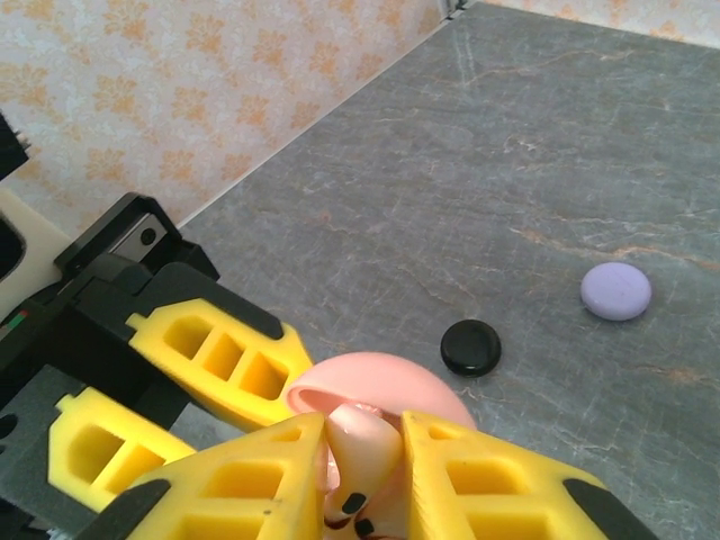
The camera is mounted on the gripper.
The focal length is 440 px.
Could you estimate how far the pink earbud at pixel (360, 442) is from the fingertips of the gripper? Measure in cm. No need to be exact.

1 centimeter

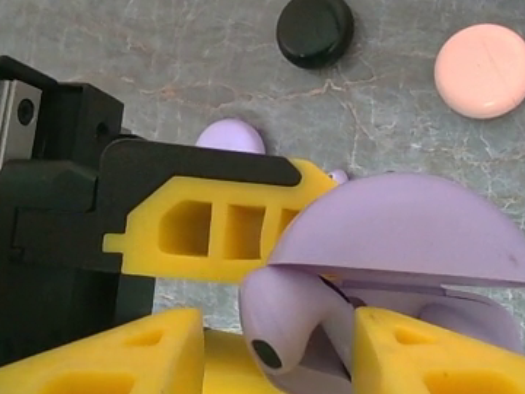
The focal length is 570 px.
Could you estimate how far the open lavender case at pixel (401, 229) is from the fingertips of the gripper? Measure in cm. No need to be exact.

3 centimeters

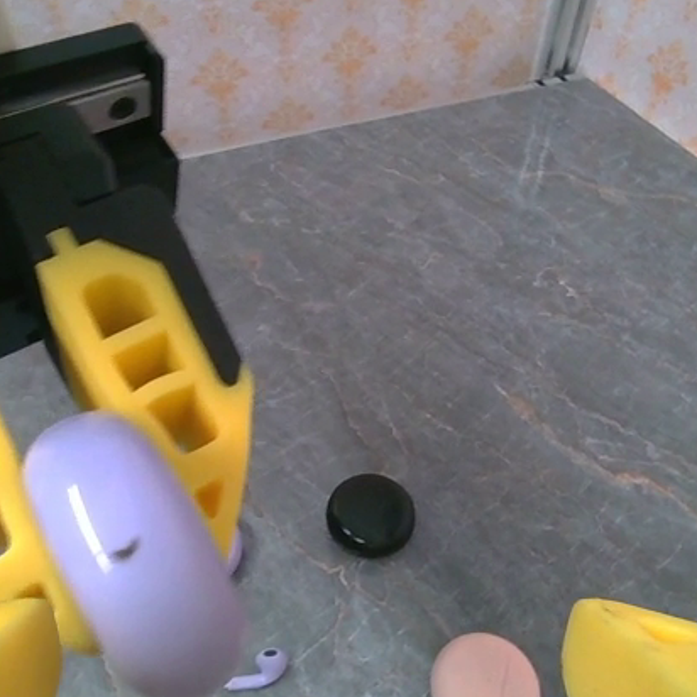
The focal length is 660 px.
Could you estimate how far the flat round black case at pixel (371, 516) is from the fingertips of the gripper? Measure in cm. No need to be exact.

27 centimeters

